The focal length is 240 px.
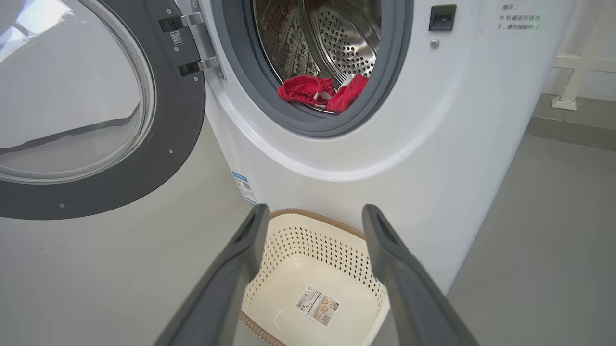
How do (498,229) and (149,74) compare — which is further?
(498,229)

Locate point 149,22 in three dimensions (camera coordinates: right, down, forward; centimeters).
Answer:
(-25.6, -24.6, 37.4)

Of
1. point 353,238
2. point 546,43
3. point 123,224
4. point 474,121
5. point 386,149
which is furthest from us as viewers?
point 123,224

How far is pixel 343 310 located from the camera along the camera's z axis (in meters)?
0.45

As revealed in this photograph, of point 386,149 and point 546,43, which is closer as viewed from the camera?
point 546,43

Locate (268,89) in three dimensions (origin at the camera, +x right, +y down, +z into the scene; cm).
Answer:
(-7.7, -16.9, 47.6)

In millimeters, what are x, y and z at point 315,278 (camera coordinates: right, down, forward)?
(19, 232, 516)

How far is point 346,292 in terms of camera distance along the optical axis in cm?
47.7

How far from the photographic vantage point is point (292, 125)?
1.446ft

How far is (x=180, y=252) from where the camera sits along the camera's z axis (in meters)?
0.64

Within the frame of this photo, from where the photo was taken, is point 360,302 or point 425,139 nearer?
point 425,139

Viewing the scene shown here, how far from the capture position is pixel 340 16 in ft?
1.92

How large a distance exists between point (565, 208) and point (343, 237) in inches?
22.61

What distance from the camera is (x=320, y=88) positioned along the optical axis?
0.45 metres

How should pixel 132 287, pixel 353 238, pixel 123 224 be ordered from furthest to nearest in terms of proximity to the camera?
pixel 123 224 → pixel 132 287 → pixel 353 238

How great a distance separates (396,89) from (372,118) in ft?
0.18

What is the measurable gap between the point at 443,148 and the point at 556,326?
0.41 m

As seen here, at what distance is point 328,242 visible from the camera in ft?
1.65

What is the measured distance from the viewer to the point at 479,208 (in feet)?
0.94

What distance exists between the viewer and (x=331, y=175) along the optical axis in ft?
1.43

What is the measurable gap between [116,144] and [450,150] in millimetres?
532

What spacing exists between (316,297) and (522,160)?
0.75m

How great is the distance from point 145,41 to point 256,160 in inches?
11.80
